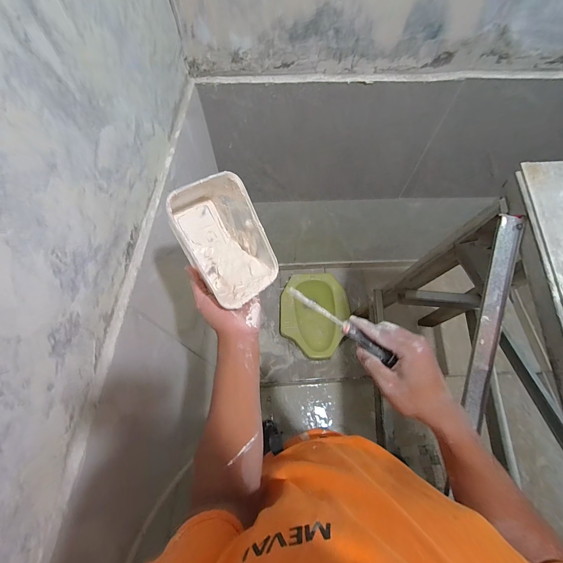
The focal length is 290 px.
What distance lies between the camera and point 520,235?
0.491 meters

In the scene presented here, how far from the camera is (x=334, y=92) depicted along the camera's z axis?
0.765 m

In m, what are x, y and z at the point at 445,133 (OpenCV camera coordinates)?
(0.512, -0.463, 0.899)

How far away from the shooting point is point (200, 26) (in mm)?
636

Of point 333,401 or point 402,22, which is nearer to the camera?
point 402,22

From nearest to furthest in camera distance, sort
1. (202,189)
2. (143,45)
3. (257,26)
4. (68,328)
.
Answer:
(68,328) < (202,189) < (143,45) < (257,26)

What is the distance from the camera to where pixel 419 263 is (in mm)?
828

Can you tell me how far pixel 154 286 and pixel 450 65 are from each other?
0.890 metres

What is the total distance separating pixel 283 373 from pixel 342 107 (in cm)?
111.0

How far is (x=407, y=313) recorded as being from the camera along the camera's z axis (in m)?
1.539

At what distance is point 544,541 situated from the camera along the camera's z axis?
0.324 m

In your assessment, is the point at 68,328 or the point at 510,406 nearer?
the point at 68,328

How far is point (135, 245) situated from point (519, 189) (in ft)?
2.236

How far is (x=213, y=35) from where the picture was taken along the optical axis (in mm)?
653

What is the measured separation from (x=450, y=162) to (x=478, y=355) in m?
0.737

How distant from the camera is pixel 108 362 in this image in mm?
435

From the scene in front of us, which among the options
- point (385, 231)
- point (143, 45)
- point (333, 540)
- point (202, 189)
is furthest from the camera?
point (385, 231)

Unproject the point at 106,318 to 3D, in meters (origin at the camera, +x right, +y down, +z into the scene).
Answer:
(-0.267, 0.056, 0.439)

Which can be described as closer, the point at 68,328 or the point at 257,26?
the point at 68,328

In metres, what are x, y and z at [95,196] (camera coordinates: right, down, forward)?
(-0.260, -0.118, 0.403)

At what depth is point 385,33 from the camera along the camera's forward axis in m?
0.664

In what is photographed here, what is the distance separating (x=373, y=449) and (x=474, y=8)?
91.7 centimetres

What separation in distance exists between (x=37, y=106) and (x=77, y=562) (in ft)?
2.216
